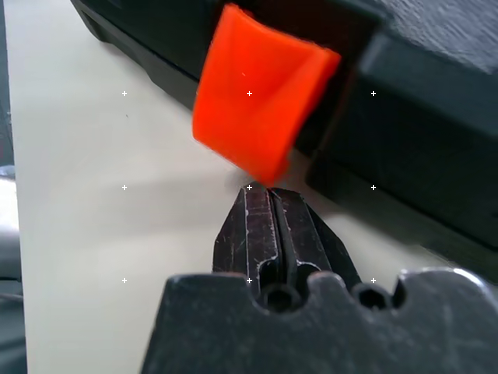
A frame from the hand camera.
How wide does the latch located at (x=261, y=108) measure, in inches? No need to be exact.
1
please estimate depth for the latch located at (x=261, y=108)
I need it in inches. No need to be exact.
3
